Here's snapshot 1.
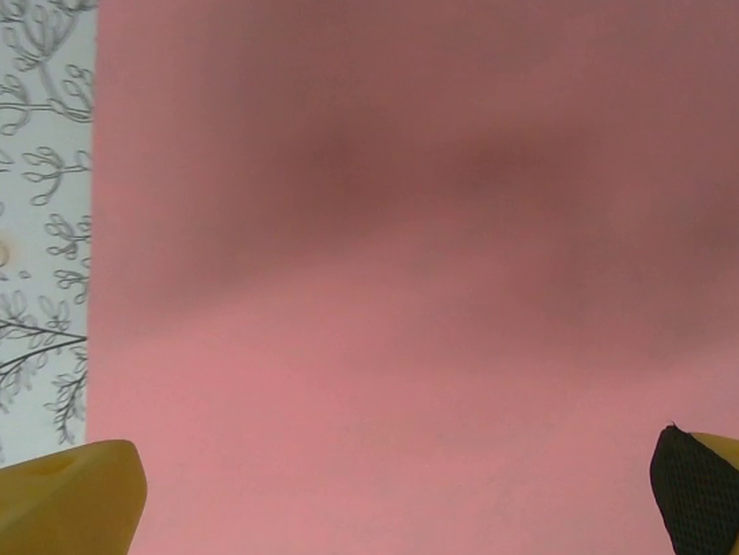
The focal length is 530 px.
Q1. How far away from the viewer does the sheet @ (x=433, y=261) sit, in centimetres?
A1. approx. 14.6 cm

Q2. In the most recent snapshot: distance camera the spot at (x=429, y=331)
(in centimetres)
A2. approx. 14.9 cm

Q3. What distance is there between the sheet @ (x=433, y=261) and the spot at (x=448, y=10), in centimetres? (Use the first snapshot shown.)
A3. approx. 6.8 cm

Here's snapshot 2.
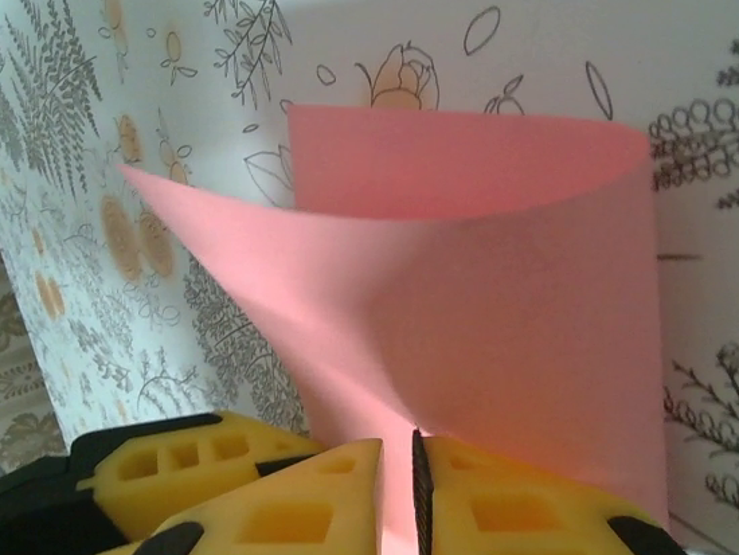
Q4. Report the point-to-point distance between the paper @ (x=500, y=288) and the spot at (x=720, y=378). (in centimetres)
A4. approx. 3.2 cm

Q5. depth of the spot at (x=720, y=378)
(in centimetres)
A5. approx. 7.0 cm

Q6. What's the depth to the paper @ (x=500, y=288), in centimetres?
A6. approx. 7.5 cm

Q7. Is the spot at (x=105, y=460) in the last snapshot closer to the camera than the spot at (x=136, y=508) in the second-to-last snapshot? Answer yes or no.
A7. no

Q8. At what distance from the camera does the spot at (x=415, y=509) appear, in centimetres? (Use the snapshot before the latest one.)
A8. approx. 15.8 cm

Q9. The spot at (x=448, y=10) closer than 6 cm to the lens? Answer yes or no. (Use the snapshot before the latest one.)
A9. no

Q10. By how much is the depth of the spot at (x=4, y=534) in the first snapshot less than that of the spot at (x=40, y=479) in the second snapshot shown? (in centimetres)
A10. 7.1 cm

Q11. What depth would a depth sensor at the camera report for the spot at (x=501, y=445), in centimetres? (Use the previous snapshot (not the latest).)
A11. approx. 15.0 cm

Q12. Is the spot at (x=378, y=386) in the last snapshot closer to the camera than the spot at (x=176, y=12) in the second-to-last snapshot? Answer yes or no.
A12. yes

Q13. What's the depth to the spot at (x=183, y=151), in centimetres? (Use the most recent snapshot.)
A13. approx. 16.8 cm

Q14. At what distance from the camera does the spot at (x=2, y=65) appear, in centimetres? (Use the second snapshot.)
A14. approx. 30.4 cm

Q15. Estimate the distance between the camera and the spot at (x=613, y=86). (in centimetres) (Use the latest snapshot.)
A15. approx. 6.9 cm

